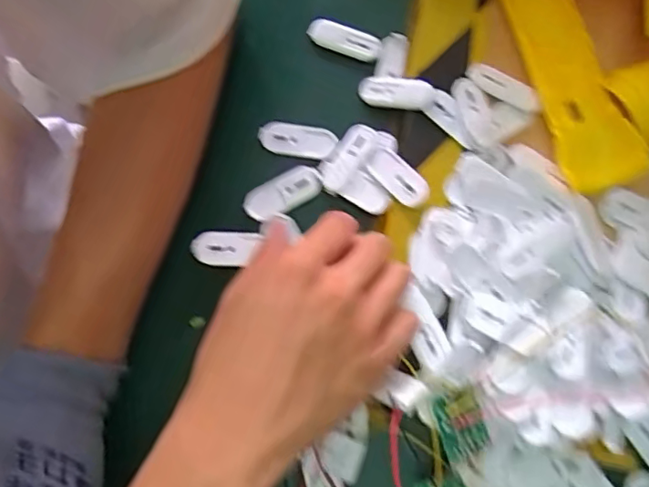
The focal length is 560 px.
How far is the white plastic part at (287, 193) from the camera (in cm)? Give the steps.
Edges: (246, 213), (319, 174)
Physical span ≈ 5.2 cm
Apparent span = √((319 - 246)² + (213 - 174)²) = 83 px
Depth = focal length · physical span / apparent span = 560 · 5.2 / 83 = 35.1 cm
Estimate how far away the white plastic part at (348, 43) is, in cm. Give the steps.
Edges: (307, 27), (379, 52)
Physical span ≈ 5.2 cm
Apparent span = √((379 - 307)² + (52 - 27)²) = 76 px
Depth = focal length · physical span / apparent span = 560 · 5.2 / 76 = 38.3 cm
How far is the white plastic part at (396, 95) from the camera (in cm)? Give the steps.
Edges: (357, 90), (434, 96)
Physical span ≈ 5.0 cm
Apparent span = √((434 - 357)² + (96 - 90)²) = 77 px
Depth = focal length · physical span / apparent span = 560 · 5.0 / 77 = 36.4 cm
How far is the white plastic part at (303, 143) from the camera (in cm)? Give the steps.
Edges: (257, 134), (335, 146)
Physical span ≈ 5.1 cm
Apparent span = √((335 - 257)² + (146 - 134)²) = 79 px
Depth = focal length · physical span / apparent span = 560 · 5.1 / 79 = 36.2 cm
